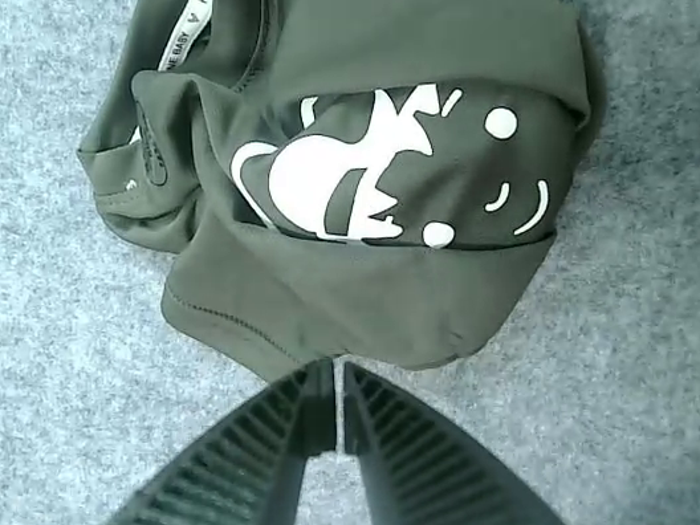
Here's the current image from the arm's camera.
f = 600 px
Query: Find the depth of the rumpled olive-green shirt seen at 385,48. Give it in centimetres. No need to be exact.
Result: 20 centimetres
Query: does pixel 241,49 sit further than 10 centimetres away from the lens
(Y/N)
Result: Y
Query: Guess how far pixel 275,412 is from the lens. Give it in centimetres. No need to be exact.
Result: 11 centimetres
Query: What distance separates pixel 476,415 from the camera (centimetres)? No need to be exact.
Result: 25 centimetres
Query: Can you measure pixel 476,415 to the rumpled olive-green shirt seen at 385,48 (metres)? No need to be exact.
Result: 0.15 metres
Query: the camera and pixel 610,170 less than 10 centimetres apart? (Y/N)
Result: N
